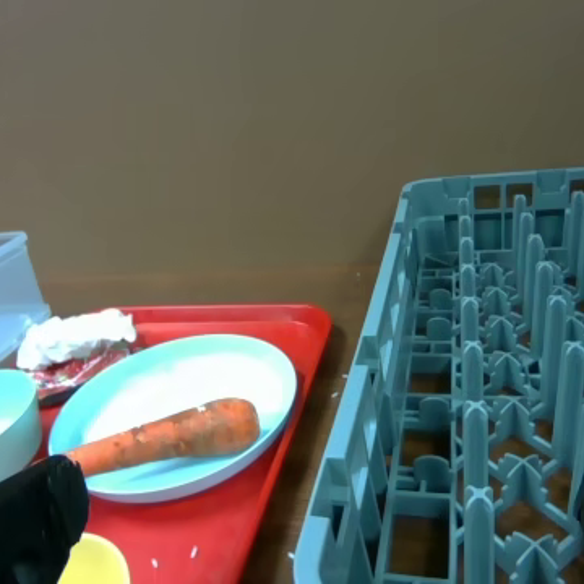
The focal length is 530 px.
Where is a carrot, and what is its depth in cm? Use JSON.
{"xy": [166, 438], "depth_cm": 33.6}
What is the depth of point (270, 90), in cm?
56.6
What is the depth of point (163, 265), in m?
0.694
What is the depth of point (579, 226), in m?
0.519
